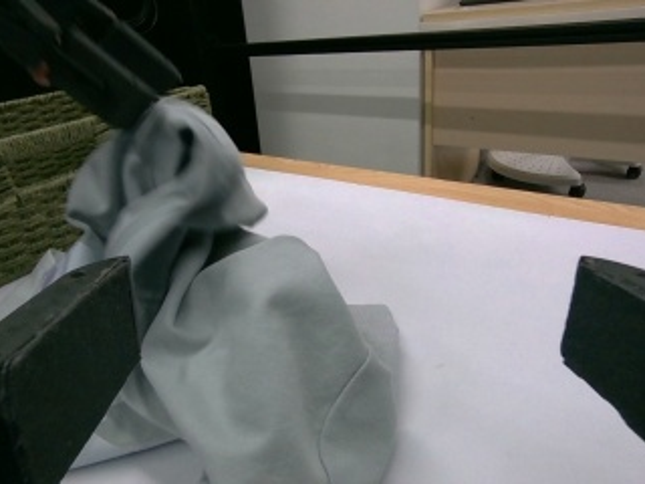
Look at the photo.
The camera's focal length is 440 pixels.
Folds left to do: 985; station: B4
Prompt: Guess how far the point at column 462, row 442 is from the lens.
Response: around 20.4 centimetres

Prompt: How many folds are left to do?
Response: There are 985 folds left to do.

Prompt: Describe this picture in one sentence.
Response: A black gripper at the upper left holds up part of a crumpled grey cloth over a white tabletop, with a woven basket behind it and two dark gripper jaws at the sides of the view.

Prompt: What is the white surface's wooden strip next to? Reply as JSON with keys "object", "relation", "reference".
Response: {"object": "wooden strip", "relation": "along the far edge of", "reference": "white tabletop"}

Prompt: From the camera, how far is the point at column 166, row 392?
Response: around 17.8 centimetres

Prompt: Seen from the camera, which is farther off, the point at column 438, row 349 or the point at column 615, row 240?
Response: the point at column 615, row 240

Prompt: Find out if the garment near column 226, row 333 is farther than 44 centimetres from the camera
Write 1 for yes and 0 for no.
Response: 0

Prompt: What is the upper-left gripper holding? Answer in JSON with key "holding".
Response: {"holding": "grey cloth"}

